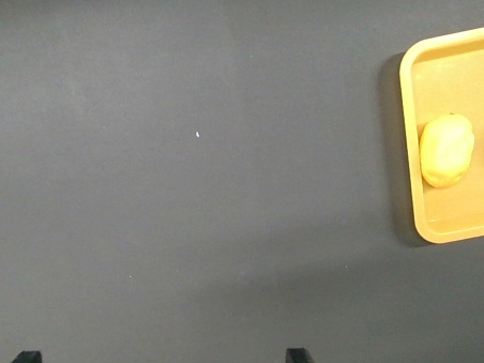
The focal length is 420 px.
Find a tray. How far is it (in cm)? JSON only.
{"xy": [472, 73], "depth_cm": 53.5}
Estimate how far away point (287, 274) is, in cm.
58.5
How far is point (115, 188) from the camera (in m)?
0.565
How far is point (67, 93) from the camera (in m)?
0.544
